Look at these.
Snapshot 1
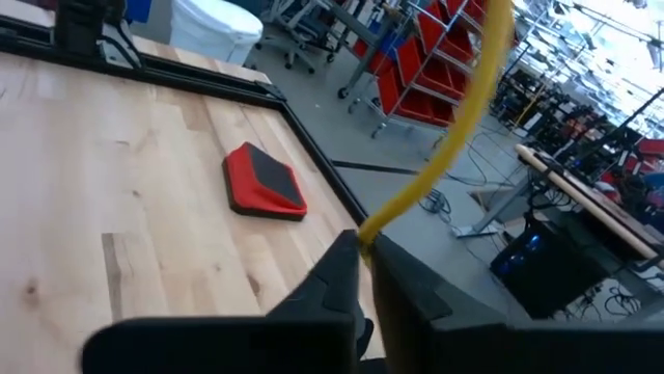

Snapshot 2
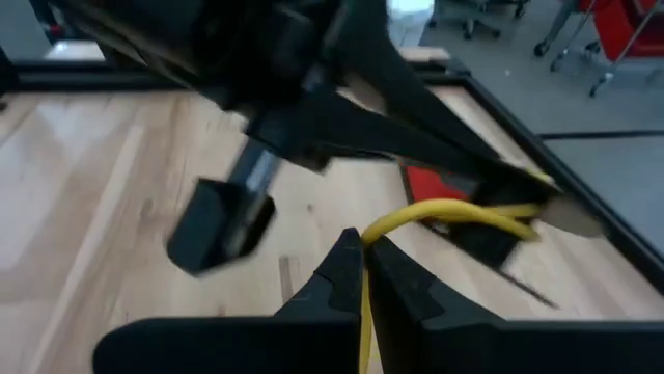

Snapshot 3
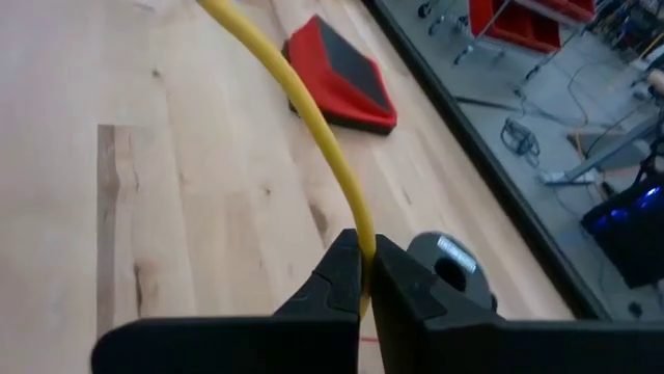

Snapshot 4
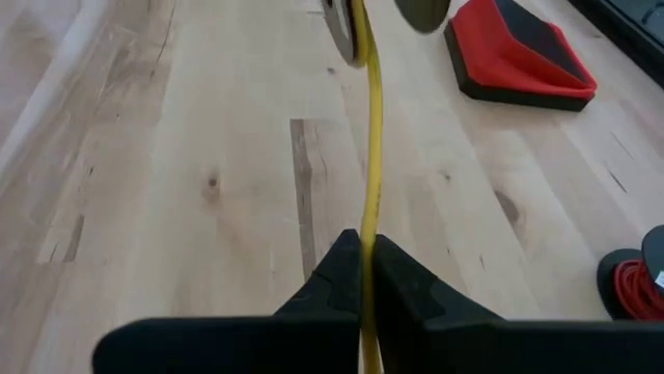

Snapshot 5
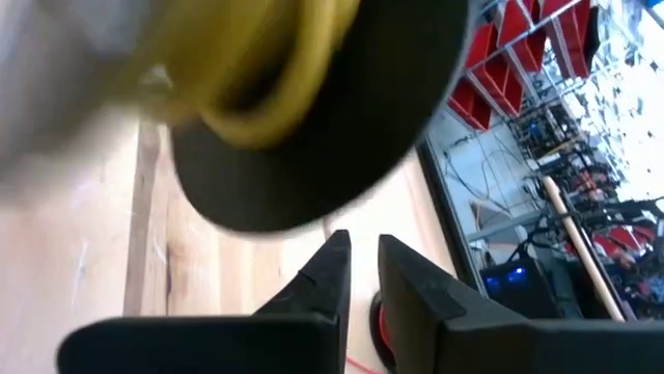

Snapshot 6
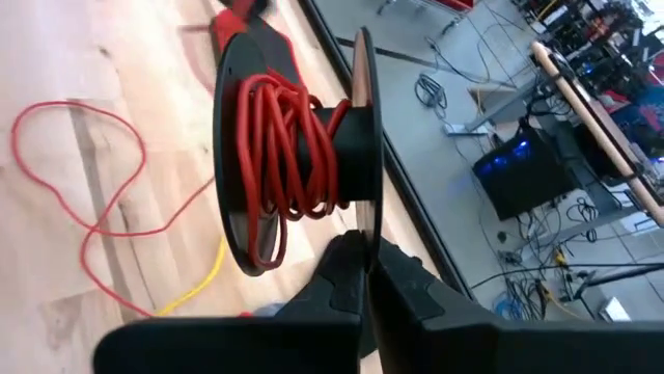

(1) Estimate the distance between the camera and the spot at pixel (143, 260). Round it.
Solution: 26 centimetres
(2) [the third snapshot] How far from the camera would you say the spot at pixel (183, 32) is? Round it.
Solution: 31 centimetres
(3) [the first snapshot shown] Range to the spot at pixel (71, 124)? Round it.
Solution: 42 centimetres
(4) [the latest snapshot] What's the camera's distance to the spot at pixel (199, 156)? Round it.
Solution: 33 centimetres
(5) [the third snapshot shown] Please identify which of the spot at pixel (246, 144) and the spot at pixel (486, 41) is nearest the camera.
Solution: the spot at pixel (246, 144)
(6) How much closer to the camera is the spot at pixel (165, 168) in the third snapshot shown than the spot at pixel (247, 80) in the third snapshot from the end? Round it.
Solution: 5 centimetres
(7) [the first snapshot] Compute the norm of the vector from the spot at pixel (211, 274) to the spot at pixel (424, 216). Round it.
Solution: 233 centimetres
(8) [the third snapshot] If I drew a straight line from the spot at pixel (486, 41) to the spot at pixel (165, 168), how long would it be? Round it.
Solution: 312 centimetres
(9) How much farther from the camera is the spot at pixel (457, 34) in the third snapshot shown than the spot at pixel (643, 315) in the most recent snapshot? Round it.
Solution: 69 centimetres
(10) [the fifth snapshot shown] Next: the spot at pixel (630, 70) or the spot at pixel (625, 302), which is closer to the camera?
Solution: the spot at pixel (625, 302)
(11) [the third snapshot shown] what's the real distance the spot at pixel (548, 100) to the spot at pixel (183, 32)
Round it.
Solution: 366 centimetres
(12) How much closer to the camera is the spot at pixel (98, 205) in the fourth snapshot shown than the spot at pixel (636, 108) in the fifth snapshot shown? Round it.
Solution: 374 centimetres
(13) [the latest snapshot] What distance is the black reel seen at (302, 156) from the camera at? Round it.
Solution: 10 centimetres
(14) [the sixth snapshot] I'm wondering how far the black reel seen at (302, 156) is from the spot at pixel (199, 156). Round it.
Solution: 26 centimetres
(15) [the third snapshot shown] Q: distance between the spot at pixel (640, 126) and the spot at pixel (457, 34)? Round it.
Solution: 172 centimetres
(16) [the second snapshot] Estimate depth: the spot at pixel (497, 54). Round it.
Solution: 295 centimetres
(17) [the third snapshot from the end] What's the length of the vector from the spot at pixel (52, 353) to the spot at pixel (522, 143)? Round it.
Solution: 31 centimetres
